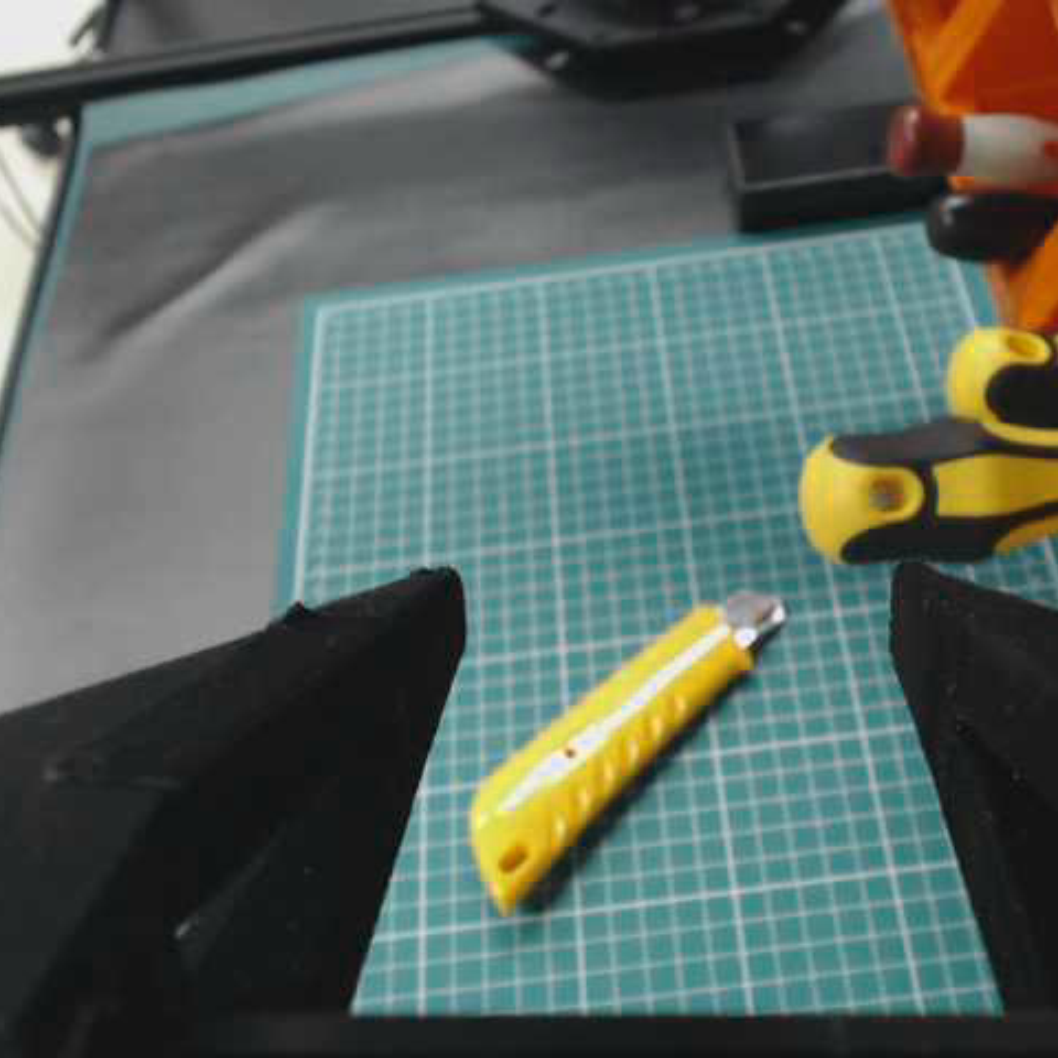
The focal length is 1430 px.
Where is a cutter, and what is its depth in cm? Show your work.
Position in the image: (624, 739)
Edge pixels: (582, 699), (654, 768)
Size in the image = sqrt((654 - 582)**2 + (768 - 699)**2) = 100 px
Actual size ~ 3.3 cm
Distance from the camera = focal length * actual size / size in the image = 1430 * 3.3 / 100 = 47.2 cm
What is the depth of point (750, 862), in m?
0.45
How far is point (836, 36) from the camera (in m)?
0.70
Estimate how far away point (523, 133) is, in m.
0.68
